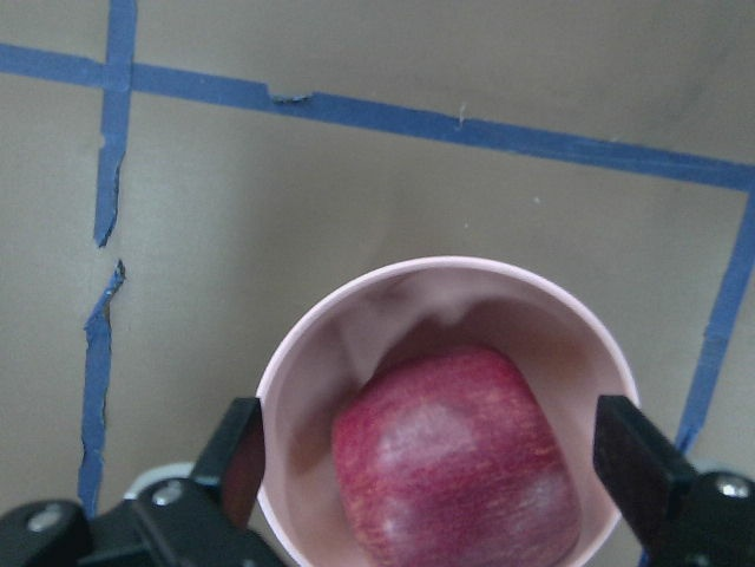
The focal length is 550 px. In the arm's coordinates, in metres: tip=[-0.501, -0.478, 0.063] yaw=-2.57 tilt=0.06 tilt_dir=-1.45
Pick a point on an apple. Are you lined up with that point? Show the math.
Apple: pixel (452, 473)
Where the gripper would land: (426, 415)
Error right in the image ≈ 0.007 m
Error up in the image ≈ -0.014 m
Image right, in the arm's axes = (cos(yaw), sin(yaw)) = (cos(-2.57), sin(-2.57)) = (-0.841, -0.541)
Image up, in the arm's axes = (-sin(yaw), cos(yaw)) = (0.541, -0.841)
Move = error right · image right + error up · image up = 0.007 · (-0.841, -0.541) + (-0.014) · (0.541, -0.841) = (-0.013, 0.008) m
Goal = tip + move = (-0.501, -0.478) + (-0.013, 0.008) = (-0.514, -0.470) m
Length of the move = √((-0.013)² + 0.008²) = 0.015 m
Lined up (within 0.02 m)? 0.015 < 0.02, so yes
